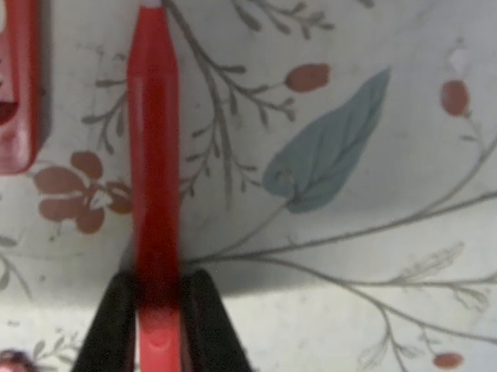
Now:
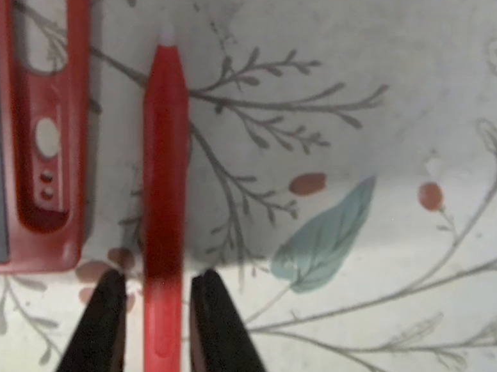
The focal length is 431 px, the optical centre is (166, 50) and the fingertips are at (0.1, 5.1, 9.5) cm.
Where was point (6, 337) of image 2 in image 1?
out of view
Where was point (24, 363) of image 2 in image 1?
out of view
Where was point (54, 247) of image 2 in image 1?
[4, 143]
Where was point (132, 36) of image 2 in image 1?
out of view
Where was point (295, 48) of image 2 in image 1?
out of view
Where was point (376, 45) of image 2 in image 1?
out of view
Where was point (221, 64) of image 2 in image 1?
out of view
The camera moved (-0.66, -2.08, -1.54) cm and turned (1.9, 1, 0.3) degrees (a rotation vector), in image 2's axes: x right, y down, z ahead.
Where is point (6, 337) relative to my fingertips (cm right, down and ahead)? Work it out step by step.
Same point in image 1: out of view, so can't triangulate
Depth ≈ 10.3 cm
Right of the camera ≈ -3.8 cm
Down from the camera ≈ 6.4 cm
From the fingertips = (right, down, depth) − fingertips = (-3.8, 6.4, 10.3) − (0.1, 5.1, 9.5) = (-3.9, 1.3, 0.8) cm
Between the fingers? maybe
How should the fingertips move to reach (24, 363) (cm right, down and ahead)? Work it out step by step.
Same point in image 1: out of view, so can't triangulate
Depth ≈ 10.5 cm
Right of the camera ≈ -3.5 cm
Down from the camera ≈ 7.2 cm
From the fingertips = (right, down, depth) − fingertips = (-3.5, 7.2, 10.5) − (0.1, 5.1, 9.5) = (-3.6, 2.1, 1.0) cm
Between the fingers? no
